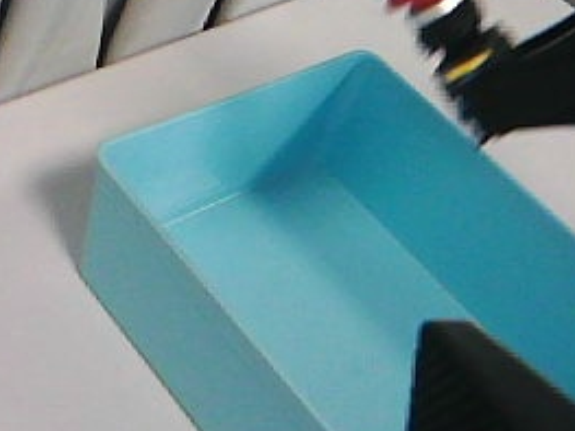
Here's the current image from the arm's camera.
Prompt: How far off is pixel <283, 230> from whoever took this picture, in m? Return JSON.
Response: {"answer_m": 0.724}

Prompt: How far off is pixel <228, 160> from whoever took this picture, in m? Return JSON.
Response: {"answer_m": 0.694}

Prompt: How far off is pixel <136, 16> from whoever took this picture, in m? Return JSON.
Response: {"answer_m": 0.775}

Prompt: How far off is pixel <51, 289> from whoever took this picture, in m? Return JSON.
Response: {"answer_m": 0.635}

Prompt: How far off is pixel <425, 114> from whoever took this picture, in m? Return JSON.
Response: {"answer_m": 0.711}

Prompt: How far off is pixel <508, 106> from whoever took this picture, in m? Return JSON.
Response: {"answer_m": 0.449}

